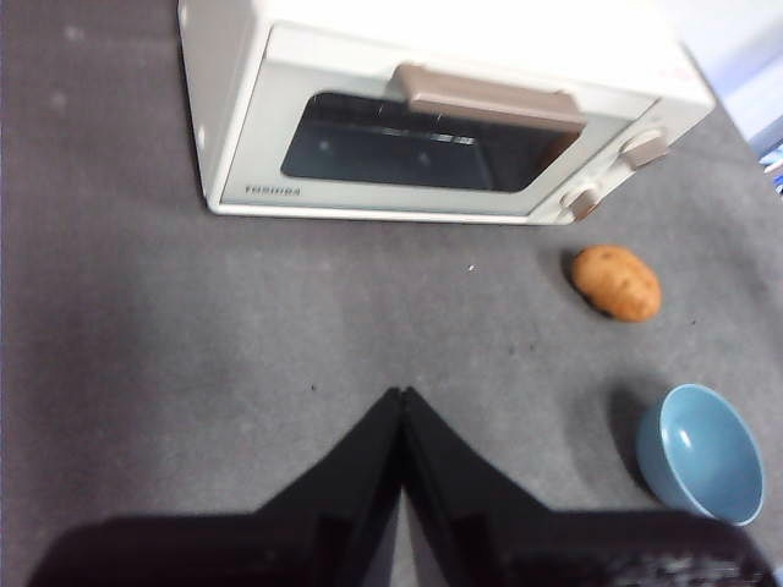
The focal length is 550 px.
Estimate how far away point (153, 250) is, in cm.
40.1
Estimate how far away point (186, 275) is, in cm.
40.4
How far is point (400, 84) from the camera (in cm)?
32.4
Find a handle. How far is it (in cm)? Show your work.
Pixel: (433, 92)
Opposite edges: (485, 122), (493, 82)
Size in pixels = √((493 − 485)² + (122 − 82)²) = 41 px
Actual size ≈ 2.6 cm
Depth = focal length × actual size / size in pixels = 550 × 2.6 / 41 = 34.9 cm
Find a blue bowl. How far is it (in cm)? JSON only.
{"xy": [697, 451], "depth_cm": 52.6}
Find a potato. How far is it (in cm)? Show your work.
Pixel: (609, 275)
Opposite edges: (581, 250), (653, 315)
Size in pixels = √((653 − 581)² + (315 − 250)²) = 97 px
Actual size ≈ 9.6 cm
Depth = focal length × actual size / size in pixels = 550 × 9.6 / 97 = 54.4 cm
